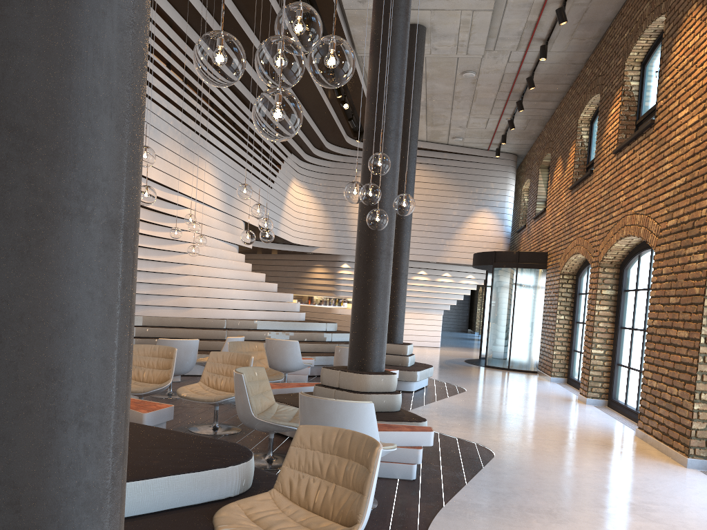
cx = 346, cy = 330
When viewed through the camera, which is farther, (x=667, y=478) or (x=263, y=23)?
(x=263, y=23)

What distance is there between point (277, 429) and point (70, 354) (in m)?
4.23

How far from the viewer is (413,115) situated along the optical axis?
1013cm

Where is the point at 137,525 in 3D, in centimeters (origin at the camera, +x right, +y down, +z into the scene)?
(-90, 84, 261)

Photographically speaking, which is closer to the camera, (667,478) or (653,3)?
(667,478)

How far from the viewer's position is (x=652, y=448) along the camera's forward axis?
669 centimetres

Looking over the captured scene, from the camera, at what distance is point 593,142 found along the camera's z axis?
1163cm

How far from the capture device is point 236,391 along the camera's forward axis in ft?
16.2

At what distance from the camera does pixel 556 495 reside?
15.5ft

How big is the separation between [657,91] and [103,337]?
30.5 feet

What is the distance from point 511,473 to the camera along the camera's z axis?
526 cm

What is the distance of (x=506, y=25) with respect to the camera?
10178 millimetres

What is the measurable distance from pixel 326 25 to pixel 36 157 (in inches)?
424

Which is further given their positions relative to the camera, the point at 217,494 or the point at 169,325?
the point at 169,325

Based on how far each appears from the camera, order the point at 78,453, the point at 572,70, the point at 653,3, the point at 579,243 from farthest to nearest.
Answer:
the point at 572,70
the point at 579,243
the point at 653,3
the point at 78,453

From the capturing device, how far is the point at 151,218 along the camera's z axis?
907 cm

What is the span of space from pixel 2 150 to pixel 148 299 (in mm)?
9646

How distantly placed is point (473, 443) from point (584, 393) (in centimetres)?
428

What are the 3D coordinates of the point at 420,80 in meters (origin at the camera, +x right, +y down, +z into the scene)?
(1.23, -4.17, 10.14)

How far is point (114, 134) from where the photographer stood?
0.73 metres

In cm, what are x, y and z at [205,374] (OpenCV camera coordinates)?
(-147, 45, 635)

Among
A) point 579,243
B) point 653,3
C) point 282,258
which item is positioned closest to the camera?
point 653,3

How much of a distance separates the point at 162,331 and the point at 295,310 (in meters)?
2.98
